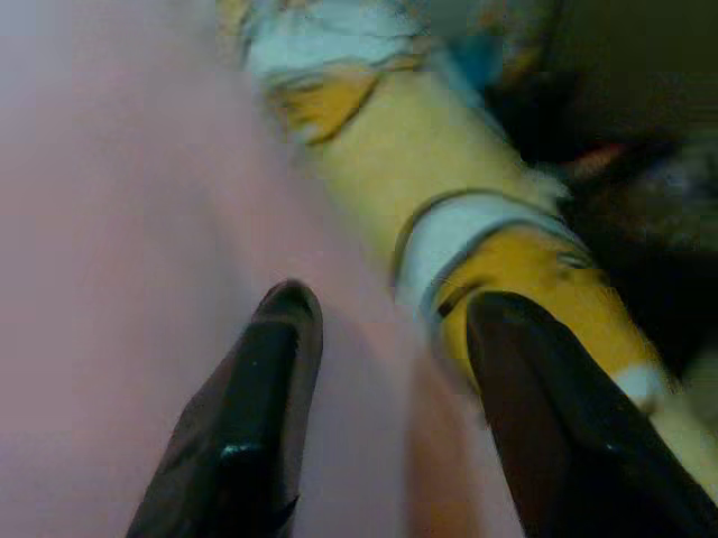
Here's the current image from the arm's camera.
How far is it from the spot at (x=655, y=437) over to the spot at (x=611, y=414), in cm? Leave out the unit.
0.6
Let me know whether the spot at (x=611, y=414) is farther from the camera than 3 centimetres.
yes
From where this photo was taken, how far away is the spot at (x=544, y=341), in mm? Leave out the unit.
75
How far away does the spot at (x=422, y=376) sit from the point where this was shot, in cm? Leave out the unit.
11.1
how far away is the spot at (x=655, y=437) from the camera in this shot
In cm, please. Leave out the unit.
6.1
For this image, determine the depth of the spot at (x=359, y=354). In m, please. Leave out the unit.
0.115
